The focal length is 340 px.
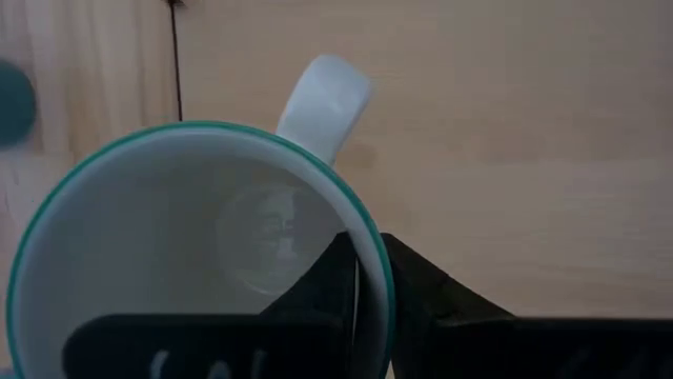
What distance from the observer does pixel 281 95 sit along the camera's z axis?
202 millimetres

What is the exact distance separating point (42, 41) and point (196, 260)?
0.261 m

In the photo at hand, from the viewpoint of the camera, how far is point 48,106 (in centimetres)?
26.4

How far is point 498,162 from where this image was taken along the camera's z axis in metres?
0.193

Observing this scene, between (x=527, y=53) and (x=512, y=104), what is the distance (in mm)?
29

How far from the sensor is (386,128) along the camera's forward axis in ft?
0.649

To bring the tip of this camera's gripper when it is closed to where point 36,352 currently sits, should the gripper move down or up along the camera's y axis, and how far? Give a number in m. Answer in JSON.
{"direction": "down", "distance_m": 0.020}

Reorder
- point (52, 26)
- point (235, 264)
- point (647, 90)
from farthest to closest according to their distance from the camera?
point (52, 26), point (647, 90), point (235, 264)

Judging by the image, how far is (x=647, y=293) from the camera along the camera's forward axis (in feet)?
0.626

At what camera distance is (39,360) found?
0.083m

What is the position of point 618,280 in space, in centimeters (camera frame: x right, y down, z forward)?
(15.9, 5.0, 19.2)

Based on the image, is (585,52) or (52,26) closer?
(585,52)

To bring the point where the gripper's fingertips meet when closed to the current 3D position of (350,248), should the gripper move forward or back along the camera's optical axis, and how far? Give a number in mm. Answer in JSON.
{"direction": "back", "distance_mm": 19}

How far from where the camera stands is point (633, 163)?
0.612 ft

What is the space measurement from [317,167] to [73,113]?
27.7 cm

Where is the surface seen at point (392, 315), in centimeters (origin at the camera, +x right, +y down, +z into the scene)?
(1.3, 2.9, 8.0)

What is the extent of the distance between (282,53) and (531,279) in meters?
0.197

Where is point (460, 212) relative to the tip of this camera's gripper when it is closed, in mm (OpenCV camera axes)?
(60, -8, 88)

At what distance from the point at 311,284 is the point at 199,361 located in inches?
1.47

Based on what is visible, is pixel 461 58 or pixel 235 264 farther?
pixel 461 58

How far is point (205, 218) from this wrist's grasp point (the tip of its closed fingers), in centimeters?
6.2

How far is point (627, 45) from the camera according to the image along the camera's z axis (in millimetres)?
182

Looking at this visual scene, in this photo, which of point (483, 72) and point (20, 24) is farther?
point (20, 24)

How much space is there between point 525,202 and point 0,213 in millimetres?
392

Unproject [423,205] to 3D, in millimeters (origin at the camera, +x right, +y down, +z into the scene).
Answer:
(49, 7, 200)

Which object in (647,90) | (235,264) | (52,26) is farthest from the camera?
(52,26)

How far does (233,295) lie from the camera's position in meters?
0.136
